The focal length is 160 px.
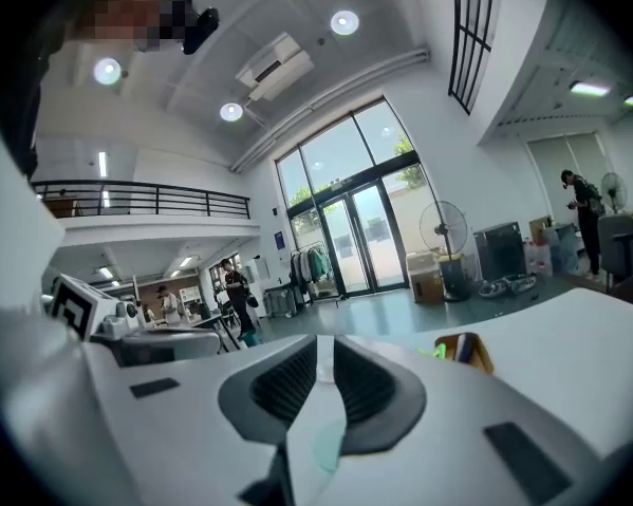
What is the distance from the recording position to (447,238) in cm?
208.3

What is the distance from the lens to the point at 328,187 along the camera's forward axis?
3994 mm

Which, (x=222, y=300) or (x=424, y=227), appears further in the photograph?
(x=222, y=300)

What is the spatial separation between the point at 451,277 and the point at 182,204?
634.3 centimetres

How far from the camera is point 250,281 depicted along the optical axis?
16.222 feet

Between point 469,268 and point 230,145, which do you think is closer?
point 469,268

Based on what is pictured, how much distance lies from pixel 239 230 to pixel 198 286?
535.0 cm

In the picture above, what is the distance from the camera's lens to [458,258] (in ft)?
7.34

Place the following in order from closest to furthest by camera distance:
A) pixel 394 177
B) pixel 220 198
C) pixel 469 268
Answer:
pixel 469 268, pixel 394 177, pixel 220 198

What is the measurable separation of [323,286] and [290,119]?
4.76m

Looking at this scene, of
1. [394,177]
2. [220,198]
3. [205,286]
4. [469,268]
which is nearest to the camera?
[469,268]

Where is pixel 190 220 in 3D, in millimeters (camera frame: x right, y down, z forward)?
(-3071, -804, 3316)

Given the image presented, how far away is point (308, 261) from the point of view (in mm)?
3775

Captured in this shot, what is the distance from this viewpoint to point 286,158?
466.7cm

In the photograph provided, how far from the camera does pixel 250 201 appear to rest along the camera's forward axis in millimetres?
5164

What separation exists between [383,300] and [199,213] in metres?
5.17

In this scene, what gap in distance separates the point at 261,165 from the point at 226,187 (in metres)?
1.36

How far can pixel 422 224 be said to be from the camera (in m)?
2.72

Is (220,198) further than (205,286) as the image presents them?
No

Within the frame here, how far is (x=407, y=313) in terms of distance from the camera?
7.265ft

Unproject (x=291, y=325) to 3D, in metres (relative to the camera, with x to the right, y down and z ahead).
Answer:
(-0.557, 1.578, 3.258)

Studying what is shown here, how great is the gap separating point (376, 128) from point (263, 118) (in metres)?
3.45

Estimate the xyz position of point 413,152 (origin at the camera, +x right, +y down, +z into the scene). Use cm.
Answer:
(214.7, -226.0, 287.6)
